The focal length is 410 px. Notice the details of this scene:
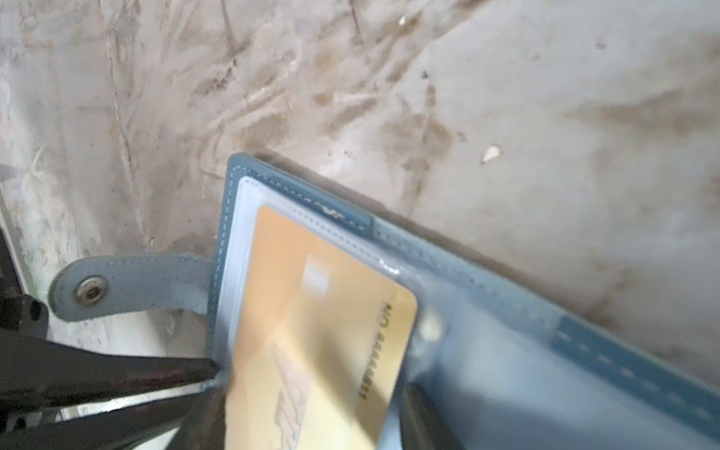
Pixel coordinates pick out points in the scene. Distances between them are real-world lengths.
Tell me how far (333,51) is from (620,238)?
76mm

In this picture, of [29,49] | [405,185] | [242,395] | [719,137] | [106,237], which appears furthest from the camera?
[29,49]

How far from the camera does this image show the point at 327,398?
0.112 m

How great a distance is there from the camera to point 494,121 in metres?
0.086

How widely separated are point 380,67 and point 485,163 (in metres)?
0.034

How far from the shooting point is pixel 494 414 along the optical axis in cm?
9.1

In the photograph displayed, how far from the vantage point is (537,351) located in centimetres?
8.5

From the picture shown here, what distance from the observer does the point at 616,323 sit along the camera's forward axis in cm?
7.9

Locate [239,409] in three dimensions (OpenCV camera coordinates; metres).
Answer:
(-0.040, 0.055, 0.134)

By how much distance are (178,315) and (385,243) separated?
0.366ft

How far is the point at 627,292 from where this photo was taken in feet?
0.255

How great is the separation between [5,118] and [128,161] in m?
0.261

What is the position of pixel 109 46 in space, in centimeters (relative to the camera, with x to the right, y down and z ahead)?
(-13.0, -8.6, 18.8)

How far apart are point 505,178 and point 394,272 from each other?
31 mm

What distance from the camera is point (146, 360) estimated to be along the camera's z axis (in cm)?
12.4

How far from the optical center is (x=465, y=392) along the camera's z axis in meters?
0.093

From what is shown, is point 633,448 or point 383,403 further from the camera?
point 383,403

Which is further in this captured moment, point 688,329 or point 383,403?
point 383,403

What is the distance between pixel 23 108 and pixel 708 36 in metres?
0.396

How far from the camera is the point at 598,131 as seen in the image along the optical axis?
0.250ft

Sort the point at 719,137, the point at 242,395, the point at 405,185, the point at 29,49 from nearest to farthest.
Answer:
the point at 719,137 → the point at 405,185 → the point at 242,395 → the point at 29,49

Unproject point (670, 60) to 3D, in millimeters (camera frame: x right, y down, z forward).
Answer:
(49, -25, 69)

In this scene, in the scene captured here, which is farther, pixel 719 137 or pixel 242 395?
pixel 242 395
